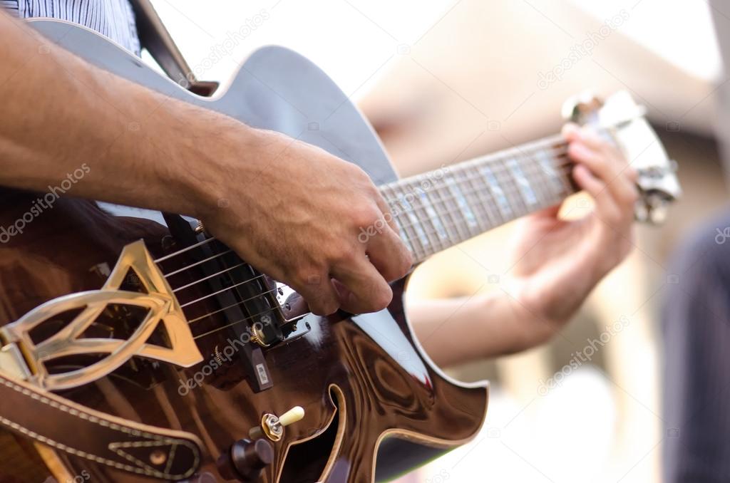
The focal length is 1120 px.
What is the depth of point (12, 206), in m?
0.54
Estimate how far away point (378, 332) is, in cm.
64.1
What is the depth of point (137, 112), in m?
0.55
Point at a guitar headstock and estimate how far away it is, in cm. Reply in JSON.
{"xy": [633, 146], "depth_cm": 89.0}
